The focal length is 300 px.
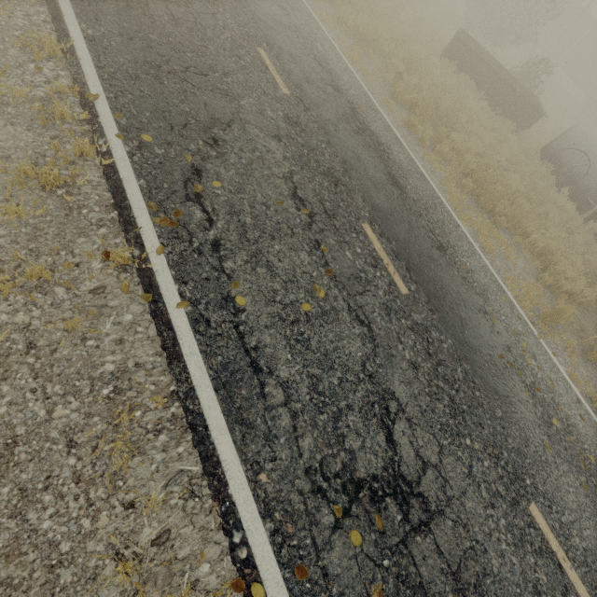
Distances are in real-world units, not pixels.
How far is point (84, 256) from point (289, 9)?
1006 cm

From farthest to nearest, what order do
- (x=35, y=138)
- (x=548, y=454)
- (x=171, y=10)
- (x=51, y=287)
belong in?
(x=171, y=10) → (x=548, y=454) → (x=35, y=138) → (x=51, y=287)

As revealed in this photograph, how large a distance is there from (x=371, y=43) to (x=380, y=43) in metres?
1.22

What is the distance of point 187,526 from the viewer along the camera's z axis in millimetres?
2701

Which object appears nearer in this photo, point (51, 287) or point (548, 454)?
point (51, 287)

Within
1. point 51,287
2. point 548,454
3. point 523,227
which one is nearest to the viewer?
point 51,287

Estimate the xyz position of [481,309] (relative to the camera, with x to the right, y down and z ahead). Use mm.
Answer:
(3752, 220, 6109)

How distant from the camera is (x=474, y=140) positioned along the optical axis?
1070 cm

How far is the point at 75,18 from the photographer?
4801 millimetres

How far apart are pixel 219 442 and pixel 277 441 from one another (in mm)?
613

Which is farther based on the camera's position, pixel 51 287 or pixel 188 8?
pixel 188 8

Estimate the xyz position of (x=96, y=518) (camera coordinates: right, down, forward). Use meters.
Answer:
(-1.68, 1.83, 2.49)

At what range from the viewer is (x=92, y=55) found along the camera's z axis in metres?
4.60

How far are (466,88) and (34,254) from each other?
719 inches

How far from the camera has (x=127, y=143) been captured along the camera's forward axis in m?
4.14

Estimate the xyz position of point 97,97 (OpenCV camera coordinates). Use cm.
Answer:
(-287, -287, 426)

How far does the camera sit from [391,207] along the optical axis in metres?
6.27

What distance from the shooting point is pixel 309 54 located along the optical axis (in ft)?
26.2

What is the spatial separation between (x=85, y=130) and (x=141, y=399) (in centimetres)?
373

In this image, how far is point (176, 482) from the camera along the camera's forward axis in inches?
110

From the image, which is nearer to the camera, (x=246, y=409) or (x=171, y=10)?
(x=246, y=409)

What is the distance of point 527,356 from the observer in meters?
6.11

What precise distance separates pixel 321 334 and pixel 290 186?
2683 millimetres
